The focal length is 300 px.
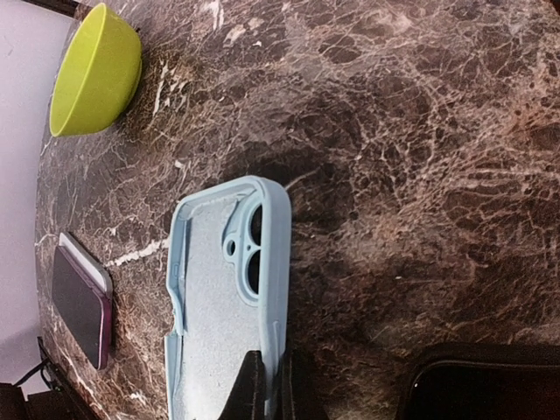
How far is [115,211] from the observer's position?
21.4 centimetres

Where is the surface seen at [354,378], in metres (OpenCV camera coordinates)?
(0.032, 0.065, 0.101)

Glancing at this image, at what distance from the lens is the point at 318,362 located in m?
0.111

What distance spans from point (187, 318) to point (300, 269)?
61mm

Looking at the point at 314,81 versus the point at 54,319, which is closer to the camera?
the point at 314,81

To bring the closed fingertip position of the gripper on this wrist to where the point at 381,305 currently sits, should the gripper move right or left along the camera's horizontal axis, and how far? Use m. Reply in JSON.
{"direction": "right", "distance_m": 0.039}

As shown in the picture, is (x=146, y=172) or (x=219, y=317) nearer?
(x=219, y=317)

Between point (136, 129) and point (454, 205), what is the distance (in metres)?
0.206

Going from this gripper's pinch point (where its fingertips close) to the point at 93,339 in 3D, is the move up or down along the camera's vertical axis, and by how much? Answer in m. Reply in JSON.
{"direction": "down", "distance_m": 0.054}

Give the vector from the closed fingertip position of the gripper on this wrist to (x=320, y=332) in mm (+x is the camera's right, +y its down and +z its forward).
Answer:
(19, -4, 18)

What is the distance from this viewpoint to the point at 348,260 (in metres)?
0.108

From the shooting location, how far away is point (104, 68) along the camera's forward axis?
0.162 meters

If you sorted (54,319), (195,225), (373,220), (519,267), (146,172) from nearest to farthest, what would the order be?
(519,267)
(373,220)
(195,225)
(146,172)
(54,319)

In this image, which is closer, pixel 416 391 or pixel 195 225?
pixel 416 391

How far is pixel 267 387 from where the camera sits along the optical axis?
0.265 feet

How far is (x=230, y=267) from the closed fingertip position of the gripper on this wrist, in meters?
0.042

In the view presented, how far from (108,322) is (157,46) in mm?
219

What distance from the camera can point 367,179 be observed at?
10.5 centimetres

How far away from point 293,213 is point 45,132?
1.757ft

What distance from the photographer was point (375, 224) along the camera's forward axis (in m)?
0.102

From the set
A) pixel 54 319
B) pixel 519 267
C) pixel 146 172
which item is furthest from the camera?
pixel 54 319

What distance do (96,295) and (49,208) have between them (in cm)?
24.8

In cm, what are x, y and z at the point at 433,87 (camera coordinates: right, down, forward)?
(5.8, -4.4, 9.1)

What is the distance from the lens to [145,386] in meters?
0.185

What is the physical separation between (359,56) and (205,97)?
89 millimetres

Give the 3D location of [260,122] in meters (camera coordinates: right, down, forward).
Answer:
(-0.005, -0.041, 0.135)

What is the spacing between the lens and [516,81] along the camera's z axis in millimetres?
73
